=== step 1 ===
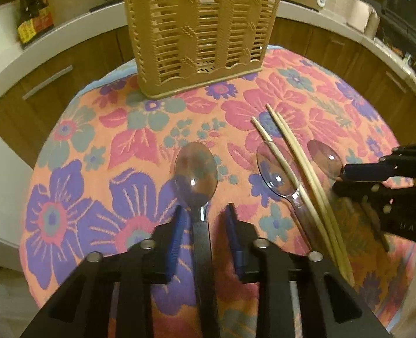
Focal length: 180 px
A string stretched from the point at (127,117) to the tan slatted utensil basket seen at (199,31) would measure 5 inches.
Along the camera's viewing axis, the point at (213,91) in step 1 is 8 inches out.
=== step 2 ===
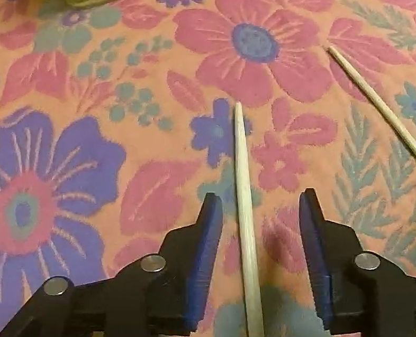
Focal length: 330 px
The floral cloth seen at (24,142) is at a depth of 6 inches.
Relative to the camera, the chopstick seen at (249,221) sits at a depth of 6 inches.
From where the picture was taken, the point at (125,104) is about 7 inches away.
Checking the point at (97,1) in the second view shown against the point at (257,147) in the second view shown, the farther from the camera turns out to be the point at (97,1) in the second view shown.
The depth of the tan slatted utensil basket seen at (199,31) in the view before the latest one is 6 inches.
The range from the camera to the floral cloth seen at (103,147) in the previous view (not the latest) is 6 inches.
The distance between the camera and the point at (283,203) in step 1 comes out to 5 inches.
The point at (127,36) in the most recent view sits 8 inches from the camera.
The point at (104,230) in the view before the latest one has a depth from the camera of 5 inches.
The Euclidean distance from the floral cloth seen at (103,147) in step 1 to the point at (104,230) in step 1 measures 3 inches.
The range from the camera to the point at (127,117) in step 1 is 7 inches.
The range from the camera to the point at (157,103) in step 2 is 7 inches.
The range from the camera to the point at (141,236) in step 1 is 5 inches.
